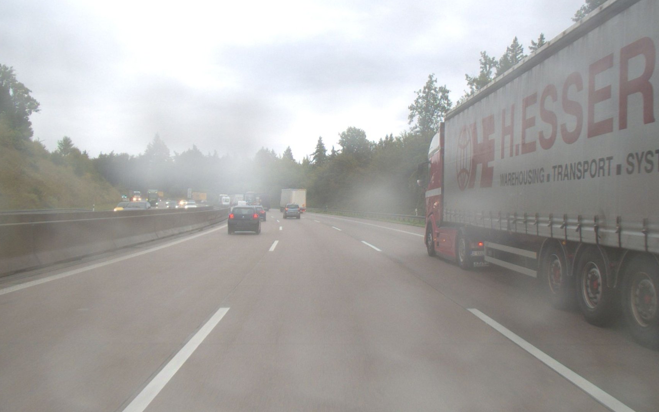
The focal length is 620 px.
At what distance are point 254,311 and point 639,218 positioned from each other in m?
5.19

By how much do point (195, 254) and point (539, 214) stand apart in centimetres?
1164

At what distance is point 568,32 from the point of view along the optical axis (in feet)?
29.4

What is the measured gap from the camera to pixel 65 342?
6897 mm

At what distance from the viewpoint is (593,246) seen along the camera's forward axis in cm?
839

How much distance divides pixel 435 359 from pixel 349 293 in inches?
184

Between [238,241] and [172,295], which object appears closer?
[172,295]

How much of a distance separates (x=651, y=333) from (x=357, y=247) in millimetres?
15873

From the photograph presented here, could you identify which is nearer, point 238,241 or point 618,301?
point 618,301

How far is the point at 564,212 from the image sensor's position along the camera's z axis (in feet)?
29.6

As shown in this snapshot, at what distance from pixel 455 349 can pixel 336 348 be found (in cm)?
128

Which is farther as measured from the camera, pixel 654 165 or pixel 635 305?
pixel 635 305

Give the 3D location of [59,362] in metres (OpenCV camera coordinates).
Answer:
(-2.65, 1.46, 6.13)

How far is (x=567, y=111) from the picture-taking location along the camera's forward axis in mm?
9089

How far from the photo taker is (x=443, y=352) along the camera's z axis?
6497mm

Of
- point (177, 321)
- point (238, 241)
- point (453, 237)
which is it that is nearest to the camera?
point (177, 321)

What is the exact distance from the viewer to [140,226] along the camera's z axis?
2408 centimetres

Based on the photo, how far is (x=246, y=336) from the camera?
24.1 ft

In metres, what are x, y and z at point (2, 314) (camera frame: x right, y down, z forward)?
(-4.54, 1.44, 8.69)

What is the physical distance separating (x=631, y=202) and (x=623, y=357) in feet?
5.88

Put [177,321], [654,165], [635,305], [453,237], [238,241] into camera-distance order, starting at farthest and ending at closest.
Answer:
[238,241], [453,237], [177,321], [635,305], [654,165]

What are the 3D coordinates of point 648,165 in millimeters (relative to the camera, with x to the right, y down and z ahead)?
(3494, -419, 6732)

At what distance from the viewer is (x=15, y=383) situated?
17.6ft
